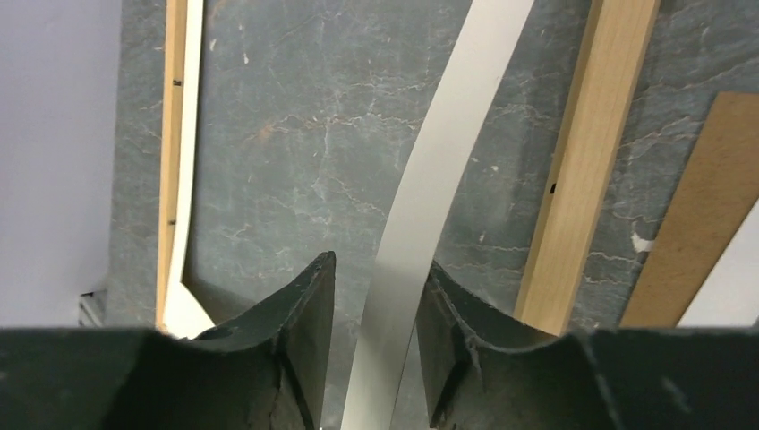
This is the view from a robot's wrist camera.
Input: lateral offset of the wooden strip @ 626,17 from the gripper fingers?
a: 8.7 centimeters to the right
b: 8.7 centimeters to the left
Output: a
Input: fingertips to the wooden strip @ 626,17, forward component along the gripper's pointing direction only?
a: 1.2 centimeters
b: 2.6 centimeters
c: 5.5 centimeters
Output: c
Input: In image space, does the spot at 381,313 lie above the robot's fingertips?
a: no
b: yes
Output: a
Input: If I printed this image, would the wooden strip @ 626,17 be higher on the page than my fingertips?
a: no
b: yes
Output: b
